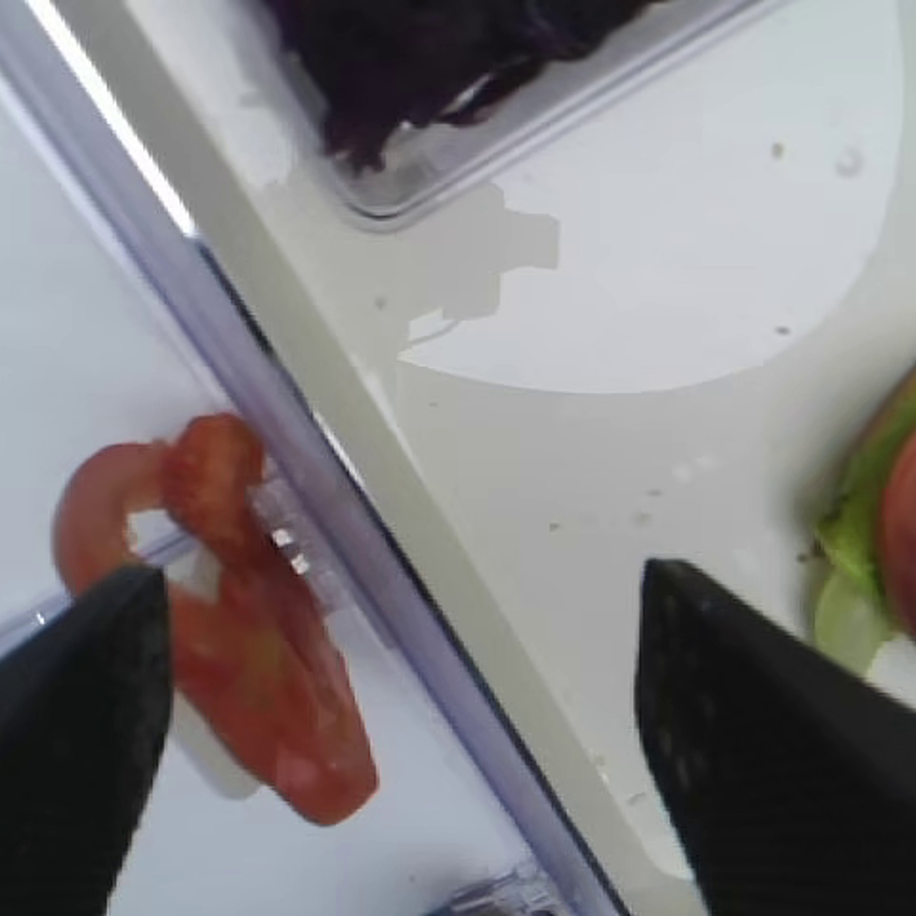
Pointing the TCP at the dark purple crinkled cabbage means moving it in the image up.
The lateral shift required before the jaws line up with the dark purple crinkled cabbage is 0.2 cm left.
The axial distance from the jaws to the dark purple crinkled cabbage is 6.4 cm.
